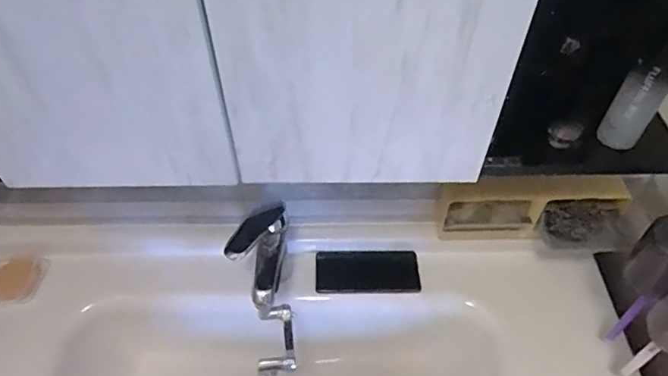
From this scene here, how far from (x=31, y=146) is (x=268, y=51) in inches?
12.71

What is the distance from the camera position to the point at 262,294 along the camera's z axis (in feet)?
2.075

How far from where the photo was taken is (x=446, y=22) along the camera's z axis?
38.8 centimetres

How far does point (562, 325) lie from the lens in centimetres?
71.3

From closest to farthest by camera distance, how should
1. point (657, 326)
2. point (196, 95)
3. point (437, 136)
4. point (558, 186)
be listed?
1. point (196, 95)
2. point (437, 136)
3. point (657, 326)
4. point (558, 186)

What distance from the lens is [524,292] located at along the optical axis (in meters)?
0.742

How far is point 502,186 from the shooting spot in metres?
0.707

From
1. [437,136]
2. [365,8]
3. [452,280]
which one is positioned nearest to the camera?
[365,8]

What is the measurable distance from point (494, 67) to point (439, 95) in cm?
4.9

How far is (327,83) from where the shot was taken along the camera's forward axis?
427mm

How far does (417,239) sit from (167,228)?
40.0 cm

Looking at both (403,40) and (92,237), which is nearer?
(403,40)

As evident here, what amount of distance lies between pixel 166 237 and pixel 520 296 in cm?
55.3

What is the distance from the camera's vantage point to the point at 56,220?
2.536ft

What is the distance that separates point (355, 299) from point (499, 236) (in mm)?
240

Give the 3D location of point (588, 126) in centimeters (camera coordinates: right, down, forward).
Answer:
(27.7, -6.6, 56.1)

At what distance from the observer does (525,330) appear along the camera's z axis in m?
0.726

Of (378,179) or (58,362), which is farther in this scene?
(58,362)

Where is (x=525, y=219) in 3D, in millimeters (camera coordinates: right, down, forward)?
(268, 44, 717)

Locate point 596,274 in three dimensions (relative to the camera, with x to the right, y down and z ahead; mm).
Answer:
(402, 132, 783)

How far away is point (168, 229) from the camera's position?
0.798 meters

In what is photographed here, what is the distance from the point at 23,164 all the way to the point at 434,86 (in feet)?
1.519

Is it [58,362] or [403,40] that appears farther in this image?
[58,362]
